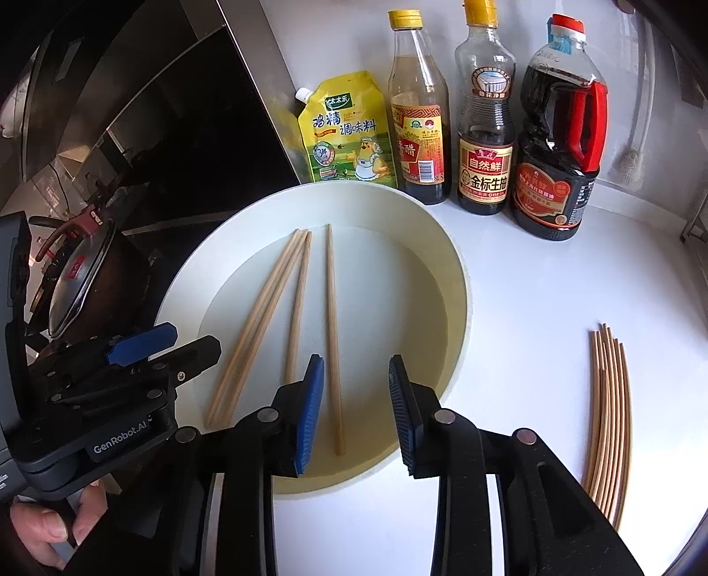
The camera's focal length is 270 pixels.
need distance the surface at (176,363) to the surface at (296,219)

The surface at (296,219) lies at a distance from the surface at (176,363) of about 9.0 inches.

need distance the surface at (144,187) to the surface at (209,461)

The surface at (209,461) lies at a distance from the surface at (144,187) of about 24.8 inches.

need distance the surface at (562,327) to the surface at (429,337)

The surface at (429,337) lies at a distance from the surface at (562,327) of about 5.5 inches.

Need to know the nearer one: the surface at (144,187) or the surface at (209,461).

Looking at the surface at (144,187) and the surface at (209,461), the camera sits closer to the surface at (209,461).

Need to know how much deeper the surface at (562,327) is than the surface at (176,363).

Behind the surface at (176,363), at a greater camera distance, sits the surface at (562,327), by 3.5 inches.

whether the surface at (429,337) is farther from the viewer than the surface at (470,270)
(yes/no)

No

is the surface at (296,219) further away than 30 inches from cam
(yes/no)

No

